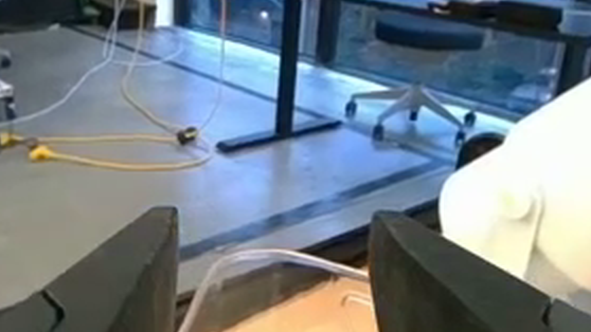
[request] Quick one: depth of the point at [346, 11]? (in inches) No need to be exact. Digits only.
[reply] 170
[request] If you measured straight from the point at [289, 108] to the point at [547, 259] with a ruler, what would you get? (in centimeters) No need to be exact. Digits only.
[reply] 291
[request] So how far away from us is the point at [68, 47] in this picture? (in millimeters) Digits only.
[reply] 4487
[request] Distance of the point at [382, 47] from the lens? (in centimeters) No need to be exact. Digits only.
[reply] 423
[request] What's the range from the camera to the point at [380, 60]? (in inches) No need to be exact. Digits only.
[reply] 167
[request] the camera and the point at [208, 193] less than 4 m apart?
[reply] yes
